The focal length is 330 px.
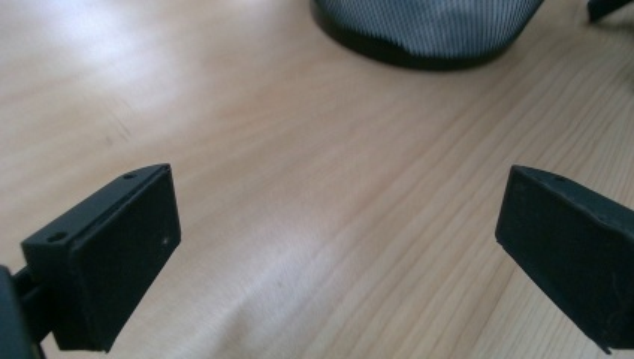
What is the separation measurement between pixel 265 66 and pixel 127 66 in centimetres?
9.9

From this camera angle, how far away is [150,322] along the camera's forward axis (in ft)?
0.45

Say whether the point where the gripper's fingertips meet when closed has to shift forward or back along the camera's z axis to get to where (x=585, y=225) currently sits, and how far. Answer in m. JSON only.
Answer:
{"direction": "back", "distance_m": 0.045}

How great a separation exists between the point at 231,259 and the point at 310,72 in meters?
0.15

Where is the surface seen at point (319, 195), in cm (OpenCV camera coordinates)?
(0.1, 0.8, 17.9)

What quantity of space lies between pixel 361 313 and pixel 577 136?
0.645 ft

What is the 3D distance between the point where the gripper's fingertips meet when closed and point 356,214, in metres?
0.07

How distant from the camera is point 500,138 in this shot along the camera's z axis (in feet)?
0.70

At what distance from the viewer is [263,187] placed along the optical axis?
0.18 metres

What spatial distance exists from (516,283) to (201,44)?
0.862 ft

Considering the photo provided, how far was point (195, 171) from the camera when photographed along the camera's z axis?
0.18m

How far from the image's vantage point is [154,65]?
23.5cm

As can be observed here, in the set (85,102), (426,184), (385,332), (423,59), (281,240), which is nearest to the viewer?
(385,332)

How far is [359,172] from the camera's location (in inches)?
7.48

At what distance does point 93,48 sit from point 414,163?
24.9 cm

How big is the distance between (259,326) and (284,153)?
97mm

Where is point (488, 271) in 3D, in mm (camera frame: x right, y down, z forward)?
(84, 45, 159)

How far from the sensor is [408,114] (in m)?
0.22

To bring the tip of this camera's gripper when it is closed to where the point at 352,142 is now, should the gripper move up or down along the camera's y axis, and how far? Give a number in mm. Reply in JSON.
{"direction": "up", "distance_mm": 25}

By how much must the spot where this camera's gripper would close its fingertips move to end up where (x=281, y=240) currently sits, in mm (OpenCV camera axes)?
(-28, 28, 52)

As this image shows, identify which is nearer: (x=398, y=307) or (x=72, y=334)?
(x=72, y=334)

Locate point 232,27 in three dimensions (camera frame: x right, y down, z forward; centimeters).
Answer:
(-7.0, -12.7, 26.9)

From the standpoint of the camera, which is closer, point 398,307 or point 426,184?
point 398,307

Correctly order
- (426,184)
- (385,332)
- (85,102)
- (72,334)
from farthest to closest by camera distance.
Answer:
(85,102) > (426,184) > (385,332) > (72,334)

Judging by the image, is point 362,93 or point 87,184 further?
point 362,93

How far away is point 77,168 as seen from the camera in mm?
180

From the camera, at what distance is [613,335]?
6.2 cm
